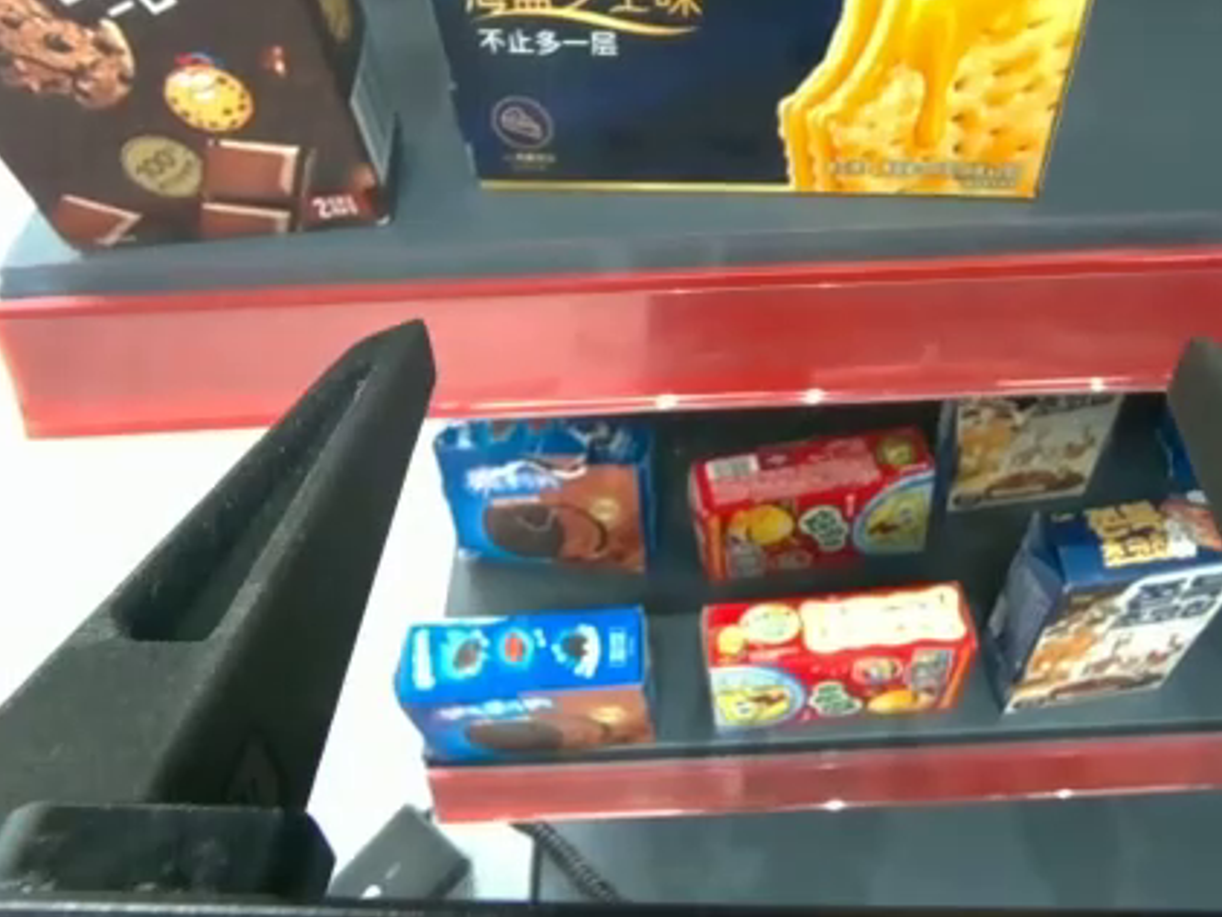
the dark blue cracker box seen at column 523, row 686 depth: 53 centimeters
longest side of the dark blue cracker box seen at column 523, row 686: 14 centimeters
